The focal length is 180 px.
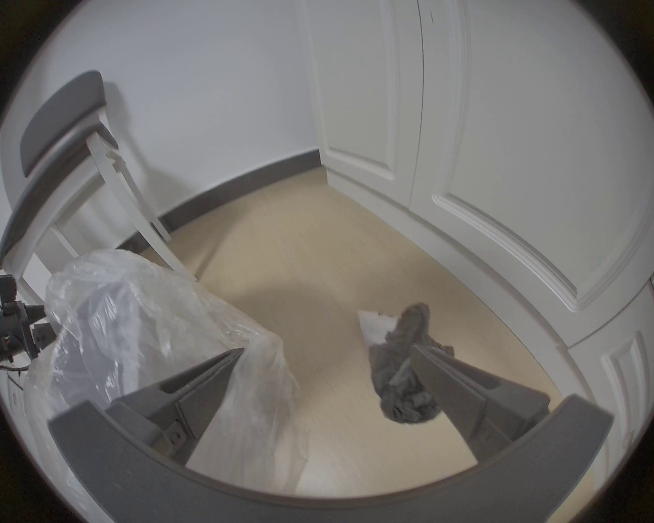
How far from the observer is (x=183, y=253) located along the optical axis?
1.632ft

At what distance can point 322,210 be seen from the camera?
21.30 inches

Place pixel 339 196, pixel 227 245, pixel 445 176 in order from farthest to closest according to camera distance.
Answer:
pixel 339 196 → pixel 227 245 → pixel 445 176

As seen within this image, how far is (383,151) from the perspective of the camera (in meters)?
0.33

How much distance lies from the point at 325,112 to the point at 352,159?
0.17 metres

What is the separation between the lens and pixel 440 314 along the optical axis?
0.936 feet

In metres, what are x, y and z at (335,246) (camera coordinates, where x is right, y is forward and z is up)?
(0.018, 0.430, 0.037)

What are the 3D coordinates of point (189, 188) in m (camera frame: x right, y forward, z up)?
(-0.551, 0.559, 0.292)

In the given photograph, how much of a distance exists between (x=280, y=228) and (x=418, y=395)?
19.42 inches

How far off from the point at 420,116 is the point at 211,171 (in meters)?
0.72

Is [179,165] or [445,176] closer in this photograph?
[445,176]

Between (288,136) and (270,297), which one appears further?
(288,136)

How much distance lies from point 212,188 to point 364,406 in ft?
2.73

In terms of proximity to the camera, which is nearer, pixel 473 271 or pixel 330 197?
pixel 473 271

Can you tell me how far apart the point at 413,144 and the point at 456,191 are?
0.364 feet

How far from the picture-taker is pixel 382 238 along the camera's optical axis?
0.43 m

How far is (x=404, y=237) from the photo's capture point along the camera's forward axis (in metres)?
0.42

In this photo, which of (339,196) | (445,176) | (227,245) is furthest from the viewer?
(339,196)

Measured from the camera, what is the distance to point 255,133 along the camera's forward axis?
57.0 cm

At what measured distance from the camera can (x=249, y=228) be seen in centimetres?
53.1

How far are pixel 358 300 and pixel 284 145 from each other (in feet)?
2.29

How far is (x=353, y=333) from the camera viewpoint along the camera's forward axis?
0.949 ft

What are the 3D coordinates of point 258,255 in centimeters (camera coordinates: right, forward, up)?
(-18.0, 44.1, 1.6)
